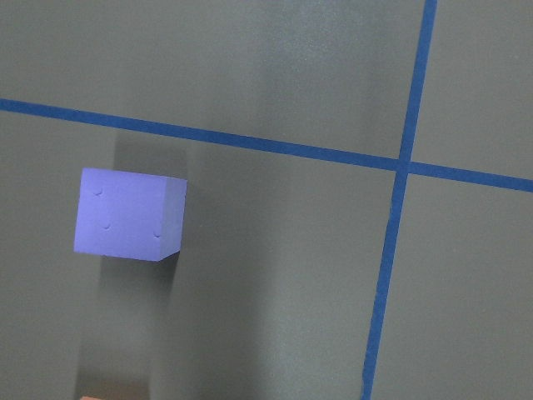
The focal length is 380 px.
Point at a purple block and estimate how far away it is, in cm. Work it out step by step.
Position in the image: (130, 215)
Endpoints: (78, 209), (182, 221)
Apparent size = √((182 - 78)² + (221 - 209)²) = 105 px
Physical size ≈ 8.0 cm
Distance = focal length × physical size / apparent size = 380 × 8.0 / 105 = 29.0 cm
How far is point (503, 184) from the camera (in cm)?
32.5
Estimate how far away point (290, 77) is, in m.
0.33
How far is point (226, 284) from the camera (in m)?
0.33
